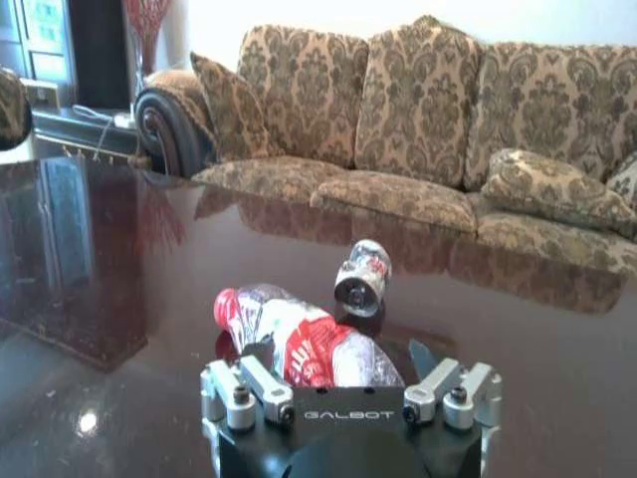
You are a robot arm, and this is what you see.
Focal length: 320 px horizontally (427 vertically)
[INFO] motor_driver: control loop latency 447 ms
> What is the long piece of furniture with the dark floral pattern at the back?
A sofa
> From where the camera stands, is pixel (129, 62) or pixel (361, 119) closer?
pixel (361, 119)
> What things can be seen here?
A plastic bottle, a can, a shiny dark tabletop, a patterned sofa with cushions, and a robot gripper.
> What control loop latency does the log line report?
The log line reports a latency of 447 ms.
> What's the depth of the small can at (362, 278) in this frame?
about 0.39 m
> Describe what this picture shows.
A robot gripper reaches toward a plastic bottle with a red cap lying beside a can on a glossy dark table, with a patterned sofa behind it.
